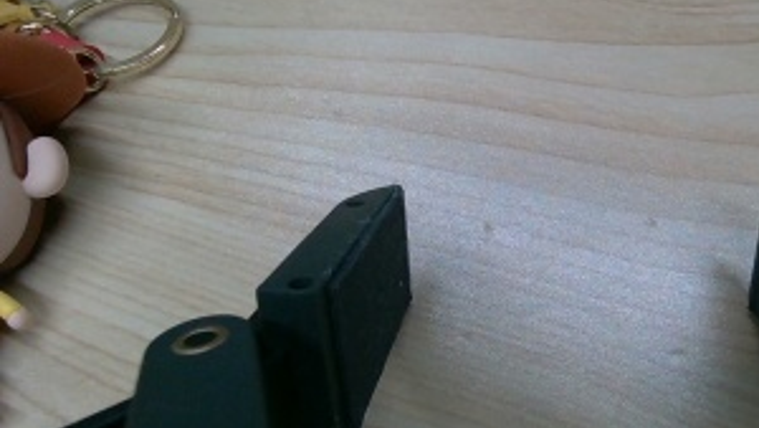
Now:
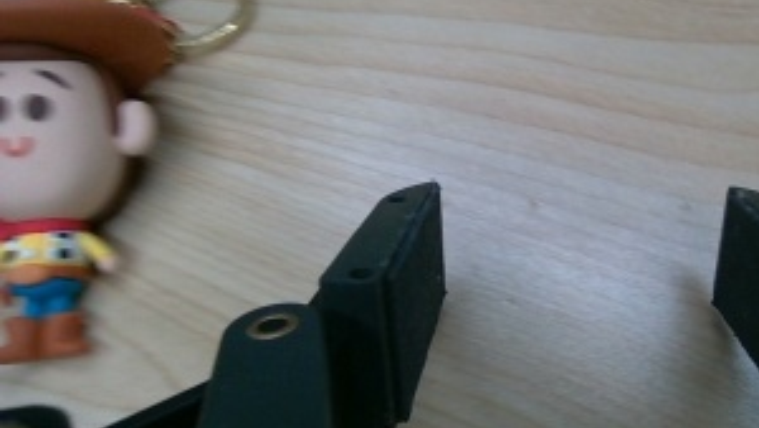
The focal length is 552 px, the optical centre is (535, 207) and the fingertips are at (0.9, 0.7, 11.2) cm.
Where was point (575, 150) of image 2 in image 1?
[531, 167]
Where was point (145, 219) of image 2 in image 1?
[64, 265]
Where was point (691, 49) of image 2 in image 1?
[653, 52]
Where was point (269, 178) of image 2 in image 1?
[202, 213]
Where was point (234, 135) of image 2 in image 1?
[162, 168]
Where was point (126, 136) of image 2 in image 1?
[31, 177]
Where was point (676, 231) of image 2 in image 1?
[641, 250]
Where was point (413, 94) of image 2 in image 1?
[358, 115]
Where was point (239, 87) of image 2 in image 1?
[168, 115]
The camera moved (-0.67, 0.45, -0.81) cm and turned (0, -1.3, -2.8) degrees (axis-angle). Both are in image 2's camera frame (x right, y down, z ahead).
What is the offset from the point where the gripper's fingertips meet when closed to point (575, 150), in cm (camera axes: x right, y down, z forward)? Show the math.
Same point in image 1: (531, 167)
Lens distortion: small
With the camera's turn undone = (531, 167) rotated by (0, 1.3, 2.8) degrees = (545, 167)
Disparity in x = 545 - 575 = -30 px
Pixels from centre = 545 - 535 = 10 px
Depth = (focal length * move right - pixels from centre * move ahead) / disparity = (552 * (-0.67) - 10 * (-0.81)) / (-30) = (-369.84 - (-8.1)) / (-30) = -361.74 / (-30) = 12.1 cm
Right of the camera = (x - centre x) * depth / focal length = (575 - 535) * 12.1 / 552 = 0.9 cm
Down from the camera = (y - centre y) * depth / focal length = (150 - 207) * 12.1 / 552 = -1.2 cm
From the fingertips = (right, down, depth) - fingertips = (0.9, -1.2, 12.1) - (0.9, 0.7, 11.2) = (0.0, -1.9, 0.9) cm
Between the fingers? maybe
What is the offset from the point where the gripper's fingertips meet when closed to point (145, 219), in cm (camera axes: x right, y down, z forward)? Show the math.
Same point in image 1: (64, 265)
Lens distortion: small
With the camera's turn undone = (64, 265) rotated by (0, 1.3, 2.8) degrees = (83, 242)
Disparity in x = 83 - 145 = -62 px
Pixels from centre = 83 - 535 = -452 px
Depth = (focal length * move right - pixels from centre * move ahead) / disparity = (552 * (-0.67) - (-452) * (-0.81)) / (-62) = (-369.84 - 366.12) / (-62) = -735.96 / (-62) = 11.9 cm
Right of the camera = (x - centre x) * depth / focal length = (145 - 535) * 11.9 / 552 = -8.4 cm
Down from the camera = (y - centre y) * depth / focal length = (219 - 207) * 11.9 / 552 = 0.3 cm
From the fingertips = (right, down, depth) - fingertips = (-8.4, 0.3, 11.9) - (0.9, 0.7, 11.2) = (-9.3, -0.4, 0.7) cm
Between the fingers? no
